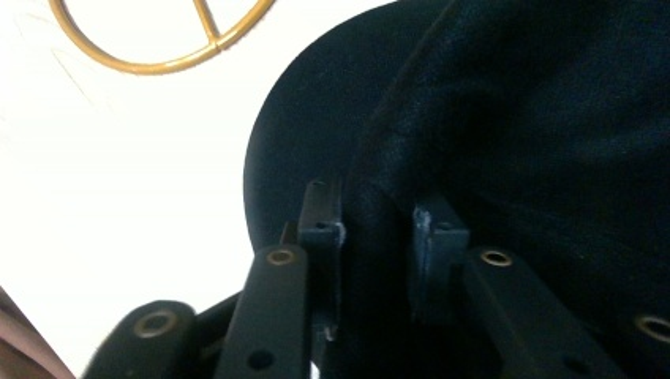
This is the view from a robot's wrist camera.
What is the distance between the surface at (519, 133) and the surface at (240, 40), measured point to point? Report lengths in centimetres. 13.3 centimetres
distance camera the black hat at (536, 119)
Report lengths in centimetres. 12.3 centimetres
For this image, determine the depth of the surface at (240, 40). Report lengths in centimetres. 16.9 centimetres
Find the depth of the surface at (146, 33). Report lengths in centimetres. 18.2 centimetres
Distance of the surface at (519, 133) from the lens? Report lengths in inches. 4.9 inches
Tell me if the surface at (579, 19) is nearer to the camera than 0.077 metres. nope
